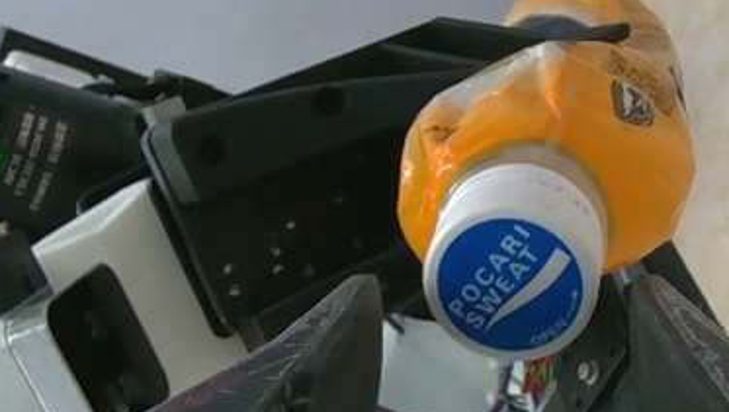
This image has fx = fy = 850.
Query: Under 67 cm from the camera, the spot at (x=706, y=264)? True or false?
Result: True.
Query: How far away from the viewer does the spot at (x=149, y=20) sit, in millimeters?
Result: Approximately 762 mm.
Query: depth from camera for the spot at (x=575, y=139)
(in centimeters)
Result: Approximately 16.6 cm.
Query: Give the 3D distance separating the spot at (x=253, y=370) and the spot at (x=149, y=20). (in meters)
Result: Approximately 0.702 m.
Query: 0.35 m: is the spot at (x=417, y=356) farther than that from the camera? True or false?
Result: True.
